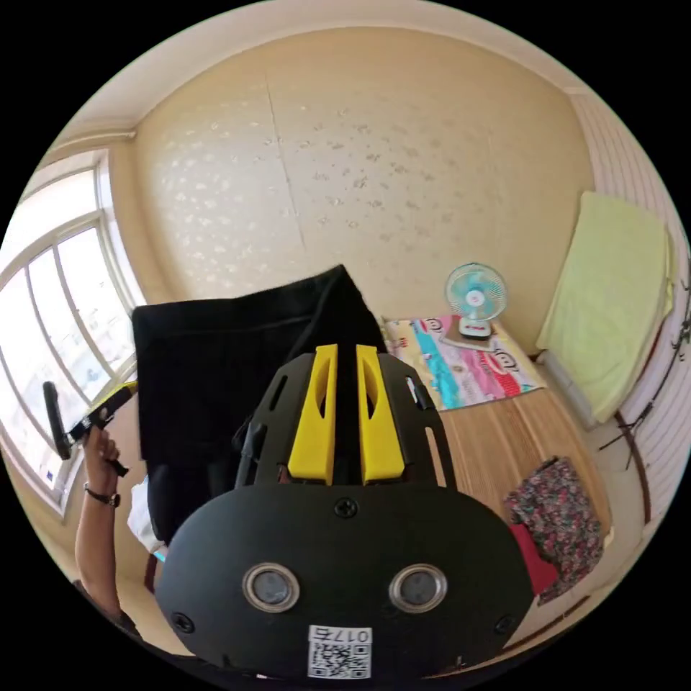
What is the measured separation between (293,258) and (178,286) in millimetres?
1133

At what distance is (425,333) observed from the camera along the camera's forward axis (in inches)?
46.54

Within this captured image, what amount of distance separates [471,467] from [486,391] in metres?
0.363

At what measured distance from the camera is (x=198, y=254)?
1221 mm

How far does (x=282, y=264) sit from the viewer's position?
1.284m

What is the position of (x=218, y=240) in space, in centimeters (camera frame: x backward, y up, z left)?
(-116.6, 82.1, 93.6)

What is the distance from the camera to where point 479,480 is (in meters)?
0.512

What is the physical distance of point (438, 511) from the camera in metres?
0.042

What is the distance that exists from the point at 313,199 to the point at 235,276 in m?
0.809

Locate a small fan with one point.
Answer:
[475, 295]

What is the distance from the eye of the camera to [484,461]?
0.556m

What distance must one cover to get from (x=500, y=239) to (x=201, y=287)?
7.186ft

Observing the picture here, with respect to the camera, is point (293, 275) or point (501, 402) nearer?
point (501, 402)

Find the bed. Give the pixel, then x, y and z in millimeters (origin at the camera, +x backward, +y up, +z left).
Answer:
(497, 432), at (-617, -306, -580)

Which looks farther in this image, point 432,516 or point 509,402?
point 509,402

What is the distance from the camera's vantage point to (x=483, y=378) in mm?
823

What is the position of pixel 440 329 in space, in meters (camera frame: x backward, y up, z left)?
(-1.183, 0.147, -0.587)

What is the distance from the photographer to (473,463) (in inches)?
22.32
